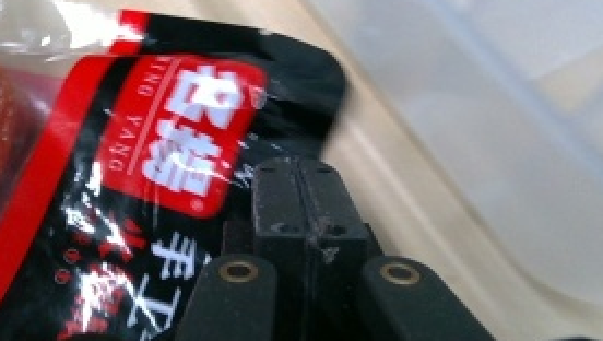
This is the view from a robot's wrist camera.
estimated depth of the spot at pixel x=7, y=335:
90 mm
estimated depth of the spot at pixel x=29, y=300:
94 mm
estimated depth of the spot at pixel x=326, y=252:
74 mm
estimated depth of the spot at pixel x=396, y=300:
65 mm
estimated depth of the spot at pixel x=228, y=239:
85 mm
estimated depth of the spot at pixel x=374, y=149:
132 mm
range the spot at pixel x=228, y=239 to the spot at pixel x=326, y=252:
20 mm
